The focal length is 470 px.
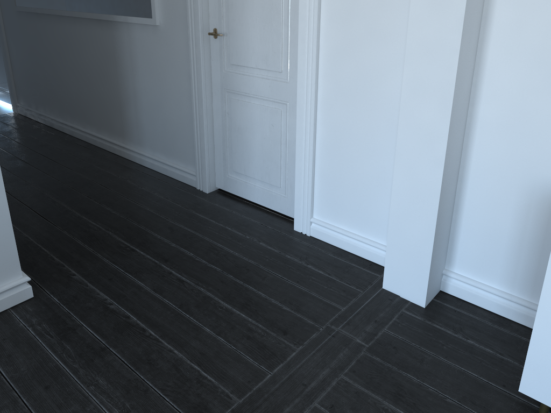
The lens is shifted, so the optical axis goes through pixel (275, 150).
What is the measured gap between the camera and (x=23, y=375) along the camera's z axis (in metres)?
1.84

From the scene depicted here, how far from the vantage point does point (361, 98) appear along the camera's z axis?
2404mm

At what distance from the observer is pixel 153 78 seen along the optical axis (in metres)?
3.55

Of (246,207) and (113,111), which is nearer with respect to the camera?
(246,207)

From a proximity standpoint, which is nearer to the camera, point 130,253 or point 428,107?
point 428,107

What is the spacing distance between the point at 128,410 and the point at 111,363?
26 centimetres

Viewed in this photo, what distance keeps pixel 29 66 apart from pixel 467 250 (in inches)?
181

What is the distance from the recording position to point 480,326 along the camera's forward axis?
2118 mm

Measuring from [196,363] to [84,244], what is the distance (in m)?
1.20

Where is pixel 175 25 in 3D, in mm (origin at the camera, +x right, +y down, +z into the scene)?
(-683, -847, 3223)

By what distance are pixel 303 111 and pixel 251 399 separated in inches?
57.7

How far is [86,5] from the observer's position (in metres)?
3.87

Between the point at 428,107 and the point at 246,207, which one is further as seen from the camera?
the point at 246,207

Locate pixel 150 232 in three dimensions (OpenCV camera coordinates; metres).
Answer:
(-0.76, 0.50, 2.88)

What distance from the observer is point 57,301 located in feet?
7.43

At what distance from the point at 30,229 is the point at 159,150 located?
1127mm

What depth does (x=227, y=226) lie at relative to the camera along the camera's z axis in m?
2.96

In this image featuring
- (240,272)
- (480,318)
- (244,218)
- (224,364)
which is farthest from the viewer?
(244,218)

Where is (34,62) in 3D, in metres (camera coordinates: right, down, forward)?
(-2.47, -0.89, 4.85)

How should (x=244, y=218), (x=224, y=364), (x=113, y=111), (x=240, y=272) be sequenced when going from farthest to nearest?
(x=113, y=111) > (x=244, y=218) > (x=240, y=272) > (x=224, y=364)

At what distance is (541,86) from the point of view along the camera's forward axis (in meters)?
1.86

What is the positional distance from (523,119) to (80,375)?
203 centimetres

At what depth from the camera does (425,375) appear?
6.08 feet
